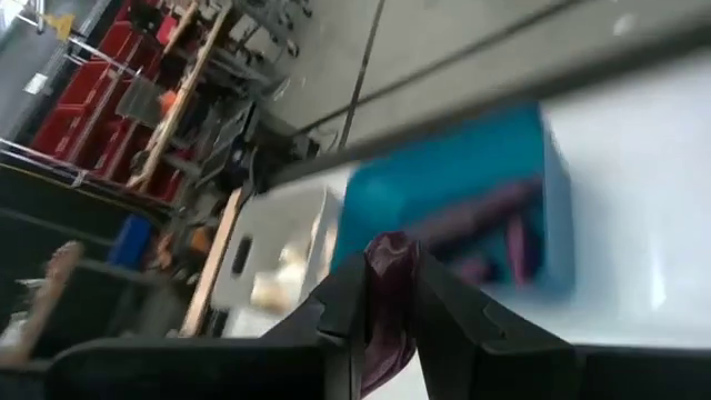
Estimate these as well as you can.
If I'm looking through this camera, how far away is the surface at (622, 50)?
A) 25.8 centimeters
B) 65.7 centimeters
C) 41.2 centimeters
A)
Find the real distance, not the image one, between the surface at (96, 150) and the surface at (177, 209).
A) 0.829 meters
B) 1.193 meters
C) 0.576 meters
A)
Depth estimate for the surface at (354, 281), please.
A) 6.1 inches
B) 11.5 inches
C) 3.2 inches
C)
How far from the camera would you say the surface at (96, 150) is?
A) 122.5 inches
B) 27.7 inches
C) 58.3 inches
A)
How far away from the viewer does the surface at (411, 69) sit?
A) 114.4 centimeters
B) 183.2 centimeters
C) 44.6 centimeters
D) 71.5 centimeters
B)
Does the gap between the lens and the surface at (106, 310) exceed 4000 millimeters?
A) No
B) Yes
A)
